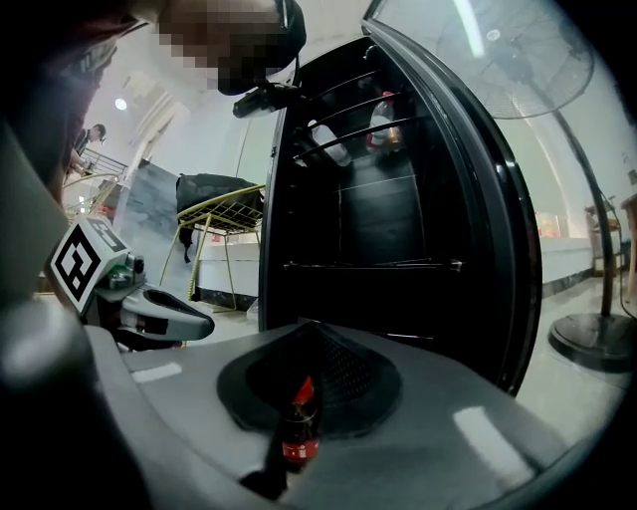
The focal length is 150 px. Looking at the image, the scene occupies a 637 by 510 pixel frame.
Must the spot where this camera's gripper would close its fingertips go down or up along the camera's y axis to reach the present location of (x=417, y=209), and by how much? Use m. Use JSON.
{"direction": "up", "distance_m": 0.182}

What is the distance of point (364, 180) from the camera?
0.526 m

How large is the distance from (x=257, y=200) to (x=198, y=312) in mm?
492

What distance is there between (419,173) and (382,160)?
158 millimetres

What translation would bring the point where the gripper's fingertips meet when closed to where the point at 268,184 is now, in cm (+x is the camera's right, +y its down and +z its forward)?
(-10.0, -20.3, 21.4)

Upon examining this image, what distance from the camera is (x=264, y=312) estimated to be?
280 millimetres

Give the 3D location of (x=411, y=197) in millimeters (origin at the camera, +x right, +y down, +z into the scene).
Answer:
(313, -172, 427)

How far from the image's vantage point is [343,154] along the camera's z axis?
0.522 meters

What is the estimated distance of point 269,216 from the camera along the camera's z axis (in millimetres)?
303

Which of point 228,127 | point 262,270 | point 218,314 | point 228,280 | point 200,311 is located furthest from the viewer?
point 228,127

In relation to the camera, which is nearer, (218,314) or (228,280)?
(218,314)

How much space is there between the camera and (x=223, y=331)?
0.513 meters

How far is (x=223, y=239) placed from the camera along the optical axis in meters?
0.975

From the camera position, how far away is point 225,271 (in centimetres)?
86.8

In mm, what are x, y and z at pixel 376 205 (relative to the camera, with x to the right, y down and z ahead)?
(215, -157, 494)

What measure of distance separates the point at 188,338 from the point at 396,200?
1.945 ft

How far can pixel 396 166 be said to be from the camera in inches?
18.10

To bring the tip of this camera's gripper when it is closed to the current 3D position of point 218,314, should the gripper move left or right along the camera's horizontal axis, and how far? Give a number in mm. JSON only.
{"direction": "left", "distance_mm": 522}

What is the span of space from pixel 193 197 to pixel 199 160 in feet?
3.663

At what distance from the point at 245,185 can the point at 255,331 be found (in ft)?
1.980

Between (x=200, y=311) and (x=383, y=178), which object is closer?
(x=200, y=311)

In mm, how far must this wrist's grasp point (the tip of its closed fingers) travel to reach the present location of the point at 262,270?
213

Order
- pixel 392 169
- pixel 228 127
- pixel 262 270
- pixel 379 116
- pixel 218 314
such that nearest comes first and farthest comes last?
pixel 262 270 < pixel 379 116 < pixel 392 169 < pixel 218 314 < pixel 228 127

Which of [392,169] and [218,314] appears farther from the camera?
[218,314]

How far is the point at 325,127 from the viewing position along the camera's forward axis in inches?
16.65

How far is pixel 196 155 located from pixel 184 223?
115.6cm

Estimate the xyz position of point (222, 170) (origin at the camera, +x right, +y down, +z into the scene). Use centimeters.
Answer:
(-80.4, -69.2, 109.9)
